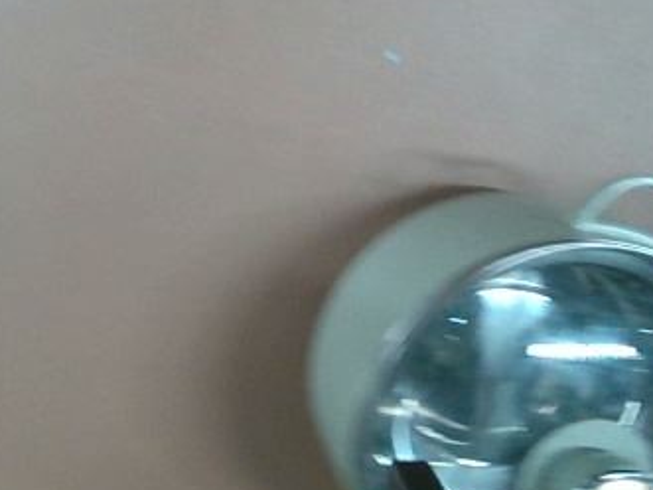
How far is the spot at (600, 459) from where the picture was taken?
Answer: 39.3 cm.
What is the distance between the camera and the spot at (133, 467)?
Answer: 55.4 cm.
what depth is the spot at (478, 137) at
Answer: 53.8 cm.
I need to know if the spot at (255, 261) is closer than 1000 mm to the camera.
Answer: Yes.
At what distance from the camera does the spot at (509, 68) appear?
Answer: 53.0 cm.
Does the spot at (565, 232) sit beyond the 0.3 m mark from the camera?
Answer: Yes.
